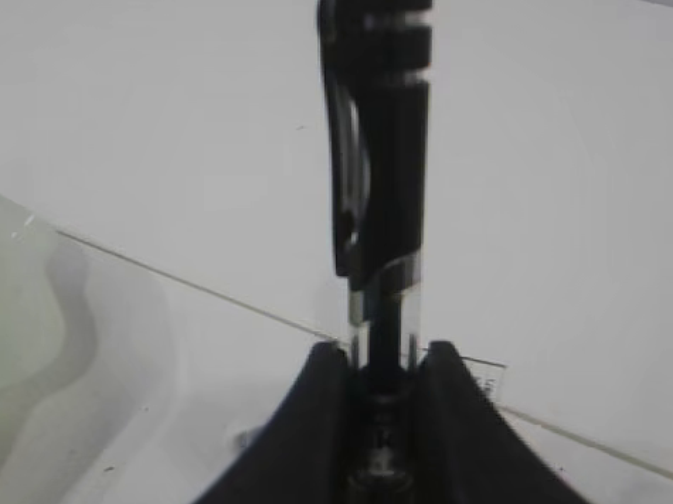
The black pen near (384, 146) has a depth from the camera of 10.0 cm.
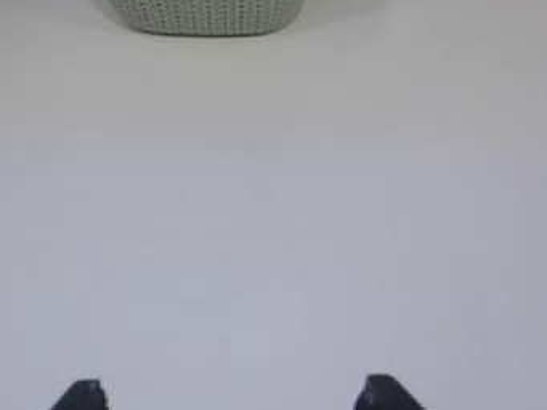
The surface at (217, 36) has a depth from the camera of 52.0 cm.
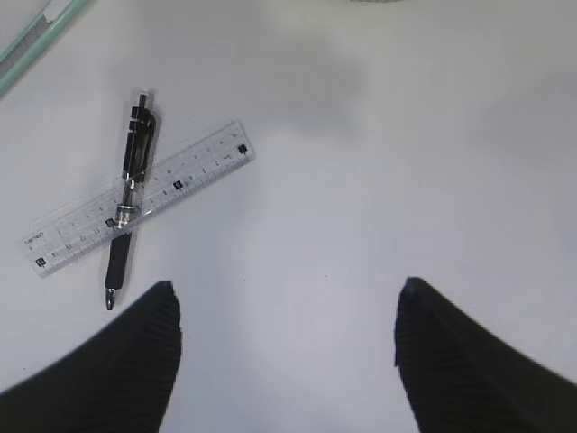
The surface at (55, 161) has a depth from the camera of 30.3 cm.
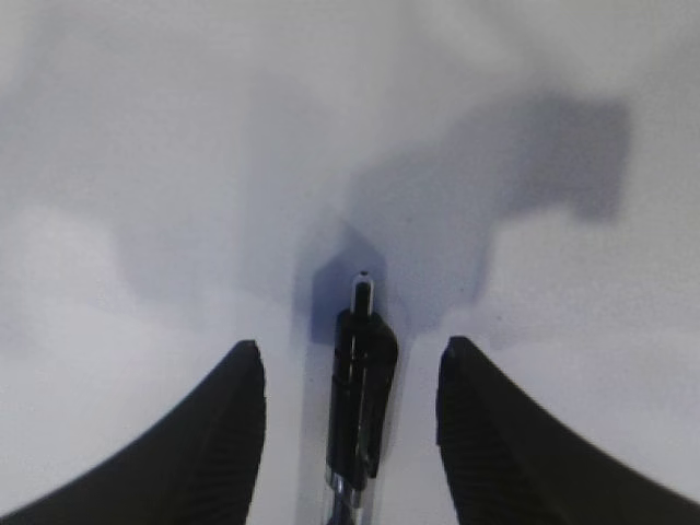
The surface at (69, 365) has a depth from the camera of 14.5 cm.
